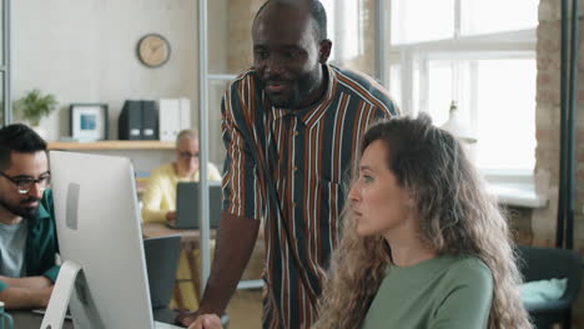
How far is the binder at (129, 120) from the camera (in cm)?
644.9
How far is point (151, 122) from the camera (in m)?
6.50
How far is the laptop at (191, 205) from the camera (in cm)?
374.8
